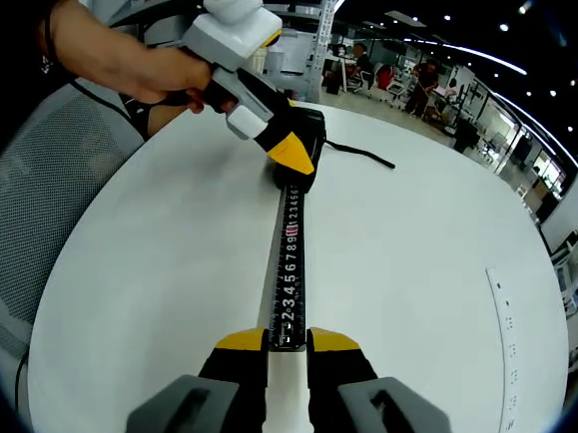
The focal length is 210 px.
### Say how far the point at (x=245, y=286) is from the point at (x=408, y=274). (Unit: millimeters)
161 mm.

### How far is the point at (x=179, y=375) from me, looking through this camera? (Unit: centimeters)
10.4 cm.

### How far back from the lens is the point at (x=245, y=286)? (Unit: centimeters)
16.2 cm.

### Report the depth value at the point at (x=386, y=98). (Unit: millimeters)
3582 mm.

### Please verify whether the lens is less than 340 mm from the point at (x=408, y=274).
Yes.

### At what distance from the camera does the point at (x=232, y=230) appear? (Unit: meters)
0.198 m.

